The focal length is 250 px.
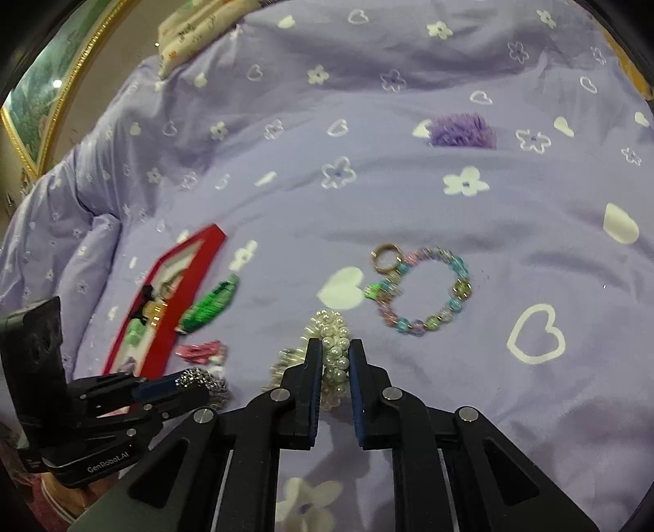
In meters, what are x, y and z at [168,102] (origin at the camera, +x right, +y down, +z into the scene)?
(-0.399, -0.433, 0.394)

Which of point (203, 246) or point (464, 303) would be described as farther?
point (203, 246)

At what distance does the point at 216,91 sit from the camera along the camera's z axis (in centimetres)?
40.2

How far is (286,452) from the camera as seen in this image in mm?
124

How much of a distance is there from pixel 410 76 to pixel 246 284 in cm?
41.0

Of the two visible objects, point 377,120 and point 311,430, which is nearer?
point 311,430

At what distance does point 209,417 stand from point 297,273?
0.165 meters

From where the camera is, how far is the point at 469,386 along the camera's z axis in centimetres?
10.6

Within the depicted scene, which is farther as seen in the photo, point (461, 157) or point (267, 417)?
point (461, 157)

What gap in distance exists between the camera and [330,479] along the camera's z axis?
0.102 metres

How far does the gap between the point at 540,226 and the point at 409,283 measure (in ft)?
0.363

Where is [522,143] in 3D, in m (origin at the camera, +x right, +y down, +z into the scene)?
(0.211, -0.151, 0.187)

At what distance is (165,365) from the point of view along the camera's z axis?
224mm

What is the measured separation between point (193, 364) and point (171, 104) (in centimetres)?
59.7

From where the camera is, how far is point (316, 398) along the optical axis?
0.083m

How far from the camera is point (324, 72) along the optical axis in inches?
13.83

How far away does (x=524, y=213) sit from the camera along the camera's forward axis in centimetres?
14.3
